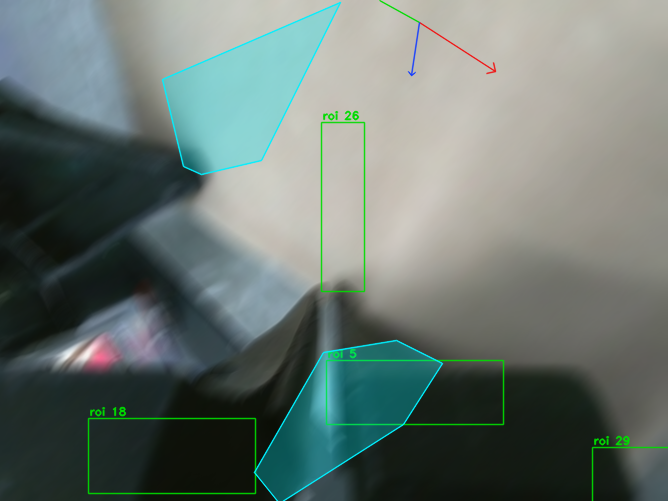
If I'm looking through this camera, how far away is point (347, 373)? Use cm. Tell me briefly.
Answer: 7.6 cm from the camera.
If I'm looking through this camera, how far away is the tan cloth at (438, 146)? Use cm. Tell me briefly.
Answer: It's 9.0 cm away.
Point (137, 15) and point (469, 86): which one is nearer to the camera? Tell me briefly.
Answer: The nearer one is point (469, 86).
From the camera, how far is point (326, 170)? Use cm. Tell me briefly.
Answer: Approximately 12.4 cm.
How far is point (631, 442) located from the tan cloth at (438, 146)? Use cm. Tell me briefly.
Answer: Best guess: 7.6 cm.
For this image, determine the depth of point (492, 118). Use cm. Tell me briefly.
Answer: The camera is 7.9 cm from point (492, 118).
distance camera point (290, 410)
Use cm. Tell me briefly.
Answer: 7.1 cm.
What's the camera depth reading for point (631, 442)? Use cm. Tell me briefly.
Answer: The depth is 8.7 cm.
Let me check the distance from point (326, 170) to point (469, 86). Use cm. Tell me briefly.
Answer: Best guess: 5.4 cm.
